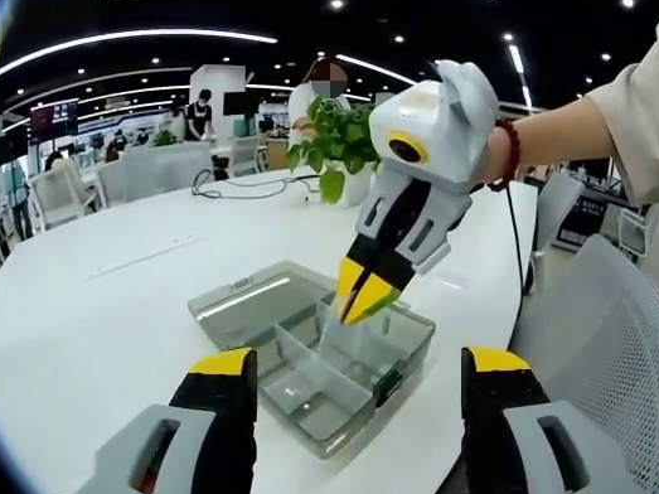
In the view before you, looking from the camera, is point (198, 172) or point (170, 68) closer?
point (198, 172)

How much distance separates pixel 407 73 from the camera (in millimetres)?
4541

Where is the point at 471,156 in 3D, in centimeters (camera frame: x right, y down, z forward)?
(8.9, -5.7, 14.3)

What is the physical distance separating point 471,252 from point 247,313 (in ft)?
1.421

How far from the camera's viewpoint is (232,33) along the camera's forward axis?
3160 millimetres

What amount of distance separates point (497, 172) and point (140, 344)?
1.388 feet

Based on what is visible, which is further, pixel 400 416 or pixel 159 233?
pixel 159 233

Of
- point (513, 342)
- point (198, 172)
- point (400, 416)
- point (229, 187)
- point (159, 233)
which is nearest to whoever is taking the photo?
point (400, 416)

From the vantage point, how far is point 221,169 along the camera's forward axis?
2807 mm

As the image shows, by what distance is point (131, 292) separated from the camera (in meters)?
0.338

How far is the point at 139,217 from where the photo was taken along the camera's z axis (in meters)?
0.672

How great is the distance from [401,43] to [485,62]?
176.5cm

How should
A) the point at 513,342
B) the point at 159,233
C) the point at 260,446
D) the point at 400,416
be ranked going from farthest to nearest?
the point at 159,233 → the point at 513,342 → the point at 400,416 → the point at 260,446

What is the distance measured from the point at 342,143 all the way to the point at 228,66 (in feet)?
17.842

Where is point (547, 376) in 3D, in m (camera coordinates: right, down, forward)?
(0.195, 0.124, 0.161)

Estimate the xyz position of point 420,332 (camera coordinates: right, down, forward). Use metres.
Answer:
(0.088, 0.085, 0.242)

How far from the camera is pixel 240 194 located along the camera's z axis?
2.883 ft

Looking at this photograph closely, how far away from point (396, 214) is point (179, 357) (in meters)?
0.271

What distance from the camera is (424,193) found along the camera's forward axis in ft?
0.650

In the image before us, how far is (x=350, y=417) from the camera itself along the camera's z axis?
0.499ft

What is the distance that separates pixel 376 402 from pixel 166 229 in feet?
2.038

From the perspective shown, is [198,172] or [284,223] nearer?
[284,223]

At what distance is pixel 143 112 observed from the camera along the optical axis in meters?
4.244
